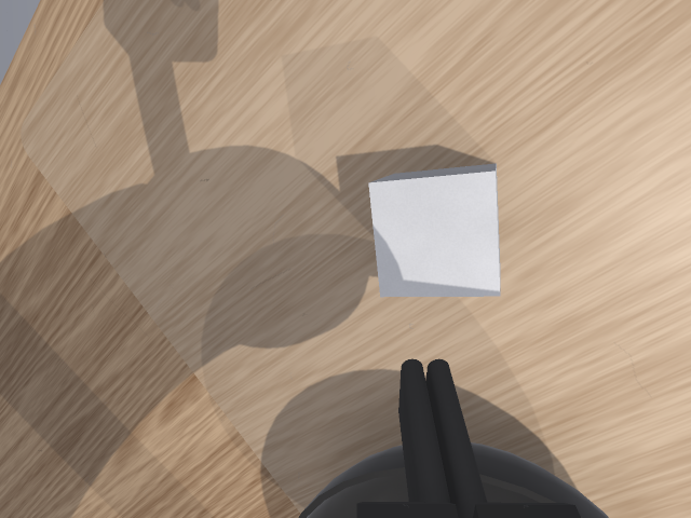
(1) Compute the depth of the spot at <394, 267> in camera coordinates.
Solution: 17.6 cm
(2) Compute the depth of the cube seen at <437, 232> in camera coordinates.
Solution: 16.7 cm
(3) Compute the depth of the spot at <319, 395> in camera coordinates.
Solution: 25.9 cm
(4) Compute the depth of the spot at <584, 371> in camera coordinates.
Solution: 20.8 cm
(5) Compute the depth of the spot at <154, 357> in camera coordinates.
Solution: 29.3 cm
